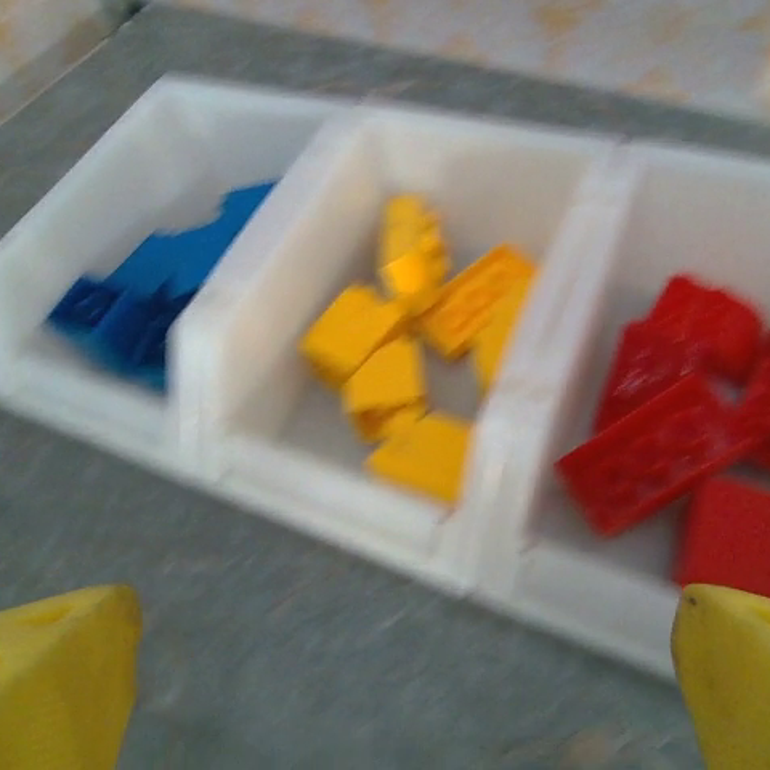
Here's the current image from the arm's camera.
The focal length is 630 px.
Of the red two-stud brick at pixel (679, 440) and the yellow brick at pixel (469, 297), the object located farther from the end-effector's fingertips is the yellow brick.
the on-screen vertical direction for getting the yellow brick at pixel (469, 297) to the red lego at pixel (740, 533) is down
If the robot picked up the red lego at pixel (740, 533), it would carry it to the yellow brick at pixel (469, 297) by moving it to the left in the frame.
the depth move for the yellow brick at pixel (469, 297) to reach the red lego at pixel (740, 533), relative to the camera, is closer
